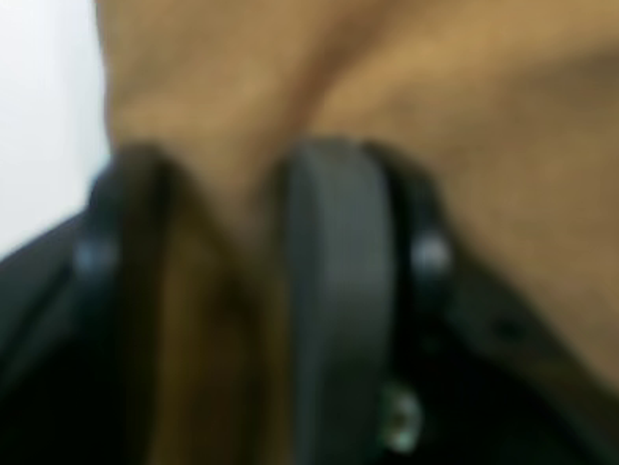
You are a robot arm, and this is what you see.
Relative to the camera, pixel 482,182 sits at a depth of 0.119 m.
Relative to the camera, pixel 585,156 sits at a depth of 0.121 m.
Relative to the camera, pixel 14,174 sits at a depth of 0.120 m.
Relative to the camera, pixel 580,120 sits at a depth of 0.120 m.
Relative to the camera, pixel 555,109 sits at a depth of 0.120 m.
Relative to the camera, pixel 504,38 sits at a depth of 0.119 m.
